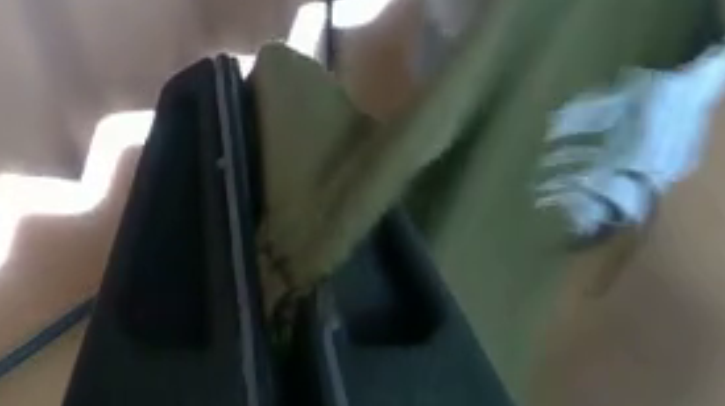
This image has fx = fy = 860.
Assess if the point at column 25, row 22 is at a larger distance from the camera than the point at column 670, row 317. Reply YES or NO.

NO

Determine whether the point at column 106, row 83 is located at a distance greater than 80 inches from the camera. Reply YES or NO.

NO

camera to the point at column 127, row 96 distance pls
(in inches) Digits only.

43.0

Find the depth of the point at column 660, row 235. (in inches) Digits only.

47.7

If you measured straight from the point at column 670, row 317 to the point at column 127, row 96 with a ruler, what would you get (inches)? Digits only.

28.3

How far apart, point to point, are the point at column 602, row 388 and the point at column 3, row 117 (inches)? Digits only.

30.1

